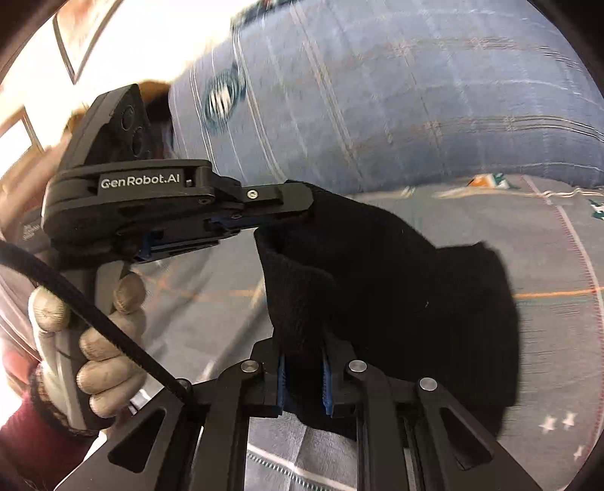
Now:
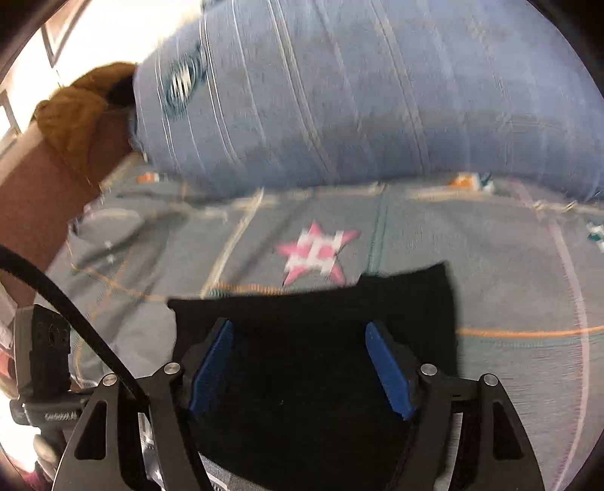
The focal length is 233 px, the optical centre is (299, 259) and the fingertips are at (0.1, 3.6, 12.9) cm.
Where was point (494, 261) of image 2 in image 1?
[512, 242]
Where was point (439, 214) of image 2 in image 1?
[463, 208]
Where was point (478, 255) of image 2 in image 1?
[499, 238]
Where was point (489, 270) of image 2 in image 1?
[509, 249]
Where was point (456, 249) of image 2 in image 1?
[480, 235]
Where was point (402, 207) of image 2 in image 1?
[432, 205]
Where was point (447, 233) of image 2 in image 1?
[472, 223]
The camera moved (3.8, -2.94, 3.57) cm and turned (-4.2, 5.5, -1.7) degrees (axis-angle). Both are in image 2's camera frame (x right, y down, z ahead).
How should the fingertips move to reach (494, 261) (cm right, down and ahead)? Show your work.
Same point in image 1: (512, 242)
Lens distortion: too large to triangulate
Depth by eye ≈ 17.0 cm
Right of the camera ≈ 19.3 cm
Down from the camera ≈ 0.2 cm
Offset = (right, down, depth) - fingertips = (19.3, 0.2, 17.0) - (0.1, 3.6, 12.9) = (19.2, -3.4, 4.1) cm
Would closing now pinch that exact spot? no
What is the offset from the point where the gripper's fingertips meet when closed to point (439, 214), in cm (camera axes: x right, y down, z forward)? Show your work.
Same point in image 1: (463, 208)
Lens distortion: too large to triangulate
Depth by eye ≈ 23.7 cm
Right of the camera ≈ 16.7 cm
Down from the camera ≈ -5.3 cm
Offset = (right, down, depth) - fingertips = (16.7, -5.3, 23.7) - (0.1, 3.6, 12.9) = (16.6, -8.9, 10.8) cm
Would closing now pinch that exact spot? no
